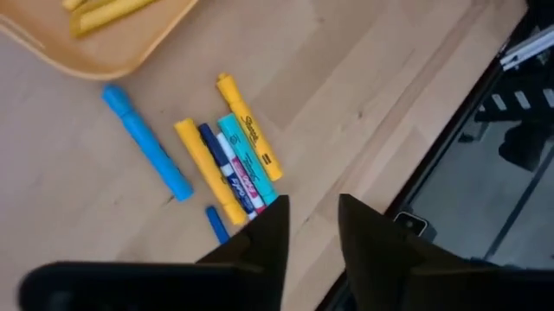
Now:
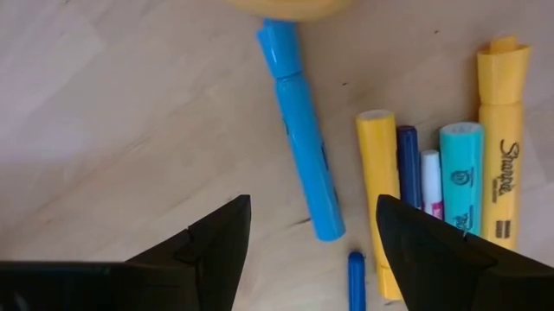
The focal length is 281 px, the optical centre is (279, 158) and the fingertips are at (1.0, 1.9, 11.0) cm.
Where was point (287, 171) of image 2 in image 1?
[147, 170]
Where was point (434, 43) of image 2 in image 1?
[197, 83]
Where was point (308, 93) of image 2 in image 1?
[142, 119]
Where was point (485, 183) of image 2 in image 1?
[248, 139]
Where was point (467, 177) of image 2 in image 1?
[235, 138]
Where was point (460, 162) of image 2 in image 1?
[230, 132]
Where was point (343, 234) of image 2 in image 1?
[193, 192]
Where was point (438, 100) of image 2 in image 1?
[211, 107]
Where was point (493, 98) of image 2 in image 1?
[230, 99]
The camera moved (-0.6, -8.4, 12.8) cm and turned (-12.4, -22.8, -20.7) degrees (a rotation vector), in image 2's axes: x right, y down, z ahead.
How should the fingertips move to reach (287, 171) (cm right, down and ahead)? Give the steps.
In image 1: (147, 170)
Lens distortion: small
Corrected for the turn = (147, 170) rotated by (12.4, 22.8, 20.7) degrees = (278, 86)
Shift in y = 86 - 171 = -85 px
Pixels from centre = 86 - 158 = -72 px
Depth = (focal length · move down - pixels from centre · move ahead) / shift = (281 · (-8.4) - (-72) · 12.8) / (-85) = (-2360.4 - (-921.6)) / (-85) = -1438.8 / (-85) = 16.9 cm
Right of the camera = (x - centre x) · depth / focal length = (287 - 279) · 16.9 / 281 = 0.5 cm
Down from the camera = (y - centre y) · depth / focal length = (171 - 158) · 16.9 / 281 = 0.8 cm
Offset = (right, down, depth) - fingertips = (0.5, 0.8, 16.9) - (1.0, 1.9, 11.0) = (-0.5, -1.1, 5.9) cm
Would the fingertips close on that exact spot? no
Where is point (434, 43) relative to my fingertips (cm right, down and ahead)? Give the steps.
In image 1: (197, 83)
Lens distortion: small
Corrected for the turn = (197, 83) rotated by (12.4, 22.8, 20.7) degrees = (353, 9)
Shift in x = 353 - 434 = -81 px
Pixels from centre = 353 - 279 = 74 px
Depth = (focal length · move right - pixels from centre · move ahead) / shift = (281 · (-0.6) - 74 · 12.8) / (-81) = (-168.6 - 947.2) / (-81) = -1115.8 / (-81) = 13.8 cm
Right of the camera = (x - centre x) · depth / focal length = (434 - 279) · 13.8 / 281 = 7.6 cm
Down from the camera = (y - centre y) · depth / focal length = (43 - 158) · 13.8 / 281 = -5.6 cm
Offset = (right, down, depth) - fingertips = (7.6, -5.6, 13.8) - (1.0, 1.9, 11.0) = (6.6, -7.5, 2.8) cm
Would the fingertips close on that exact spot? no
